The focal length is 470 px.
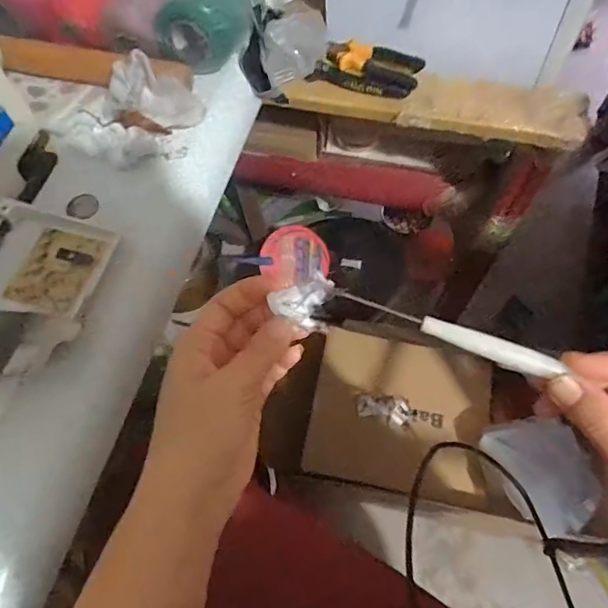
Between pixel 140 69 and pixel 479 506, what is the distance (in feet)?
2.041

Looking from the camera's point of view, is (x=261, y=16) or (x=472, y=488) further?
(x=472, y=488)

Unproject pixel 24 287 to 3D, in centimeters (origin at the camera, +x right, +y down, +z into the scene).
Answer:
(-19.9, -1.2, 33.5)

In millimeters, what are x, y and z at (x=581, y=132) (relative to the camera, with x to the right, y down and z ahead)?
(294, -182, 498)

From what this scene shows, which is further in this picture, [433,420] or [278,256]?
[278,256]

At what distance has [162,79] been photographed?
382 millimetres

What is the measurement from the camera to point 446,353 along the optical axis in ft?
2.186

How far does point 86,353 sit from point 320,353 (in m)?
0.386

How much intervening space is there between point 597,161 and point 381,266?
1.650 feet

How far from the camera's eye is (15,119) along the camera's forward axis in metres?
0.357

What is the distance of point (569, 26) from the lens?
1.670ft

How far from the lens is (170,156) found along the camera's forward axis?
0.380 meters

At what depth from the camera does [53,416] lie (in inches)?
12.32

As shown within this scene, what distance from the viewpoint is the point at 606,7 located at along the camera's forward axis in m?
1.196

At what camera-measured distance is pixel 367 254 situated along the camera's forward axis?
3.861ft

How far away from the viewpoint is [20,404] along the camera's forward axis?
0.993 ft

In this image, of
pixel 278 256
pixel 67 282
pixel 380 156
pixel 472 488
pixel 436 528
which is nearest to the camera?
pixel 67 282

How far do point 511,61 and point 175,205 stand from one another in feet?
1.439

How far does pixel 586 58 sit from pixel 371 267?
82.5cm

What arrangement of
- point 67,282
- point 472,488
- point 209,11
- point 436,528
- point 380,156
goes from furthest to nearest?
1. point 436,528
2. point 380,156
3. point 472,488
4. point 209,11
5. point 67,282

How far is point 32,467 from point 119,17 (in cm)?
35.6

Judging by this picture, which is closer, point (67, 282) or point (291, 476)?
point (67, 282)

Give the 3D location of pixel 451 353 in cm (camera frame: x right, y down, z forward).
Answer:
(21.0, 7.1, 66.6)
